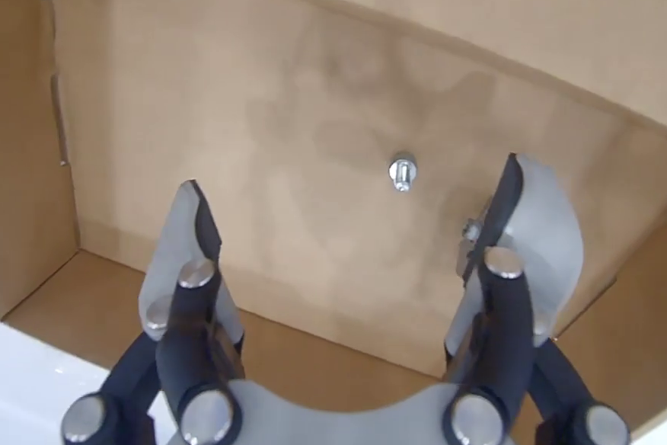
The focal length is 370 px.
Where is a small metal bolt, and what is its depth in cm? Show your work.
Position in the image: (404, 175)
Endpoints: (403, 152), (403, 191)
Span in pixels = 191 - 152 = 39 px
Actual span ≈ 1.8 cm
Distance from the camera = focal length * actual span / span in pixels = 370 * 1.8 / 39 = 17.1 cm
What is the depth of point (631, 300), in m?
0.169
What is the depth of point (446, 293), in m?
0.208
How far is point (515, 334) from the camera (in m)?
0.074
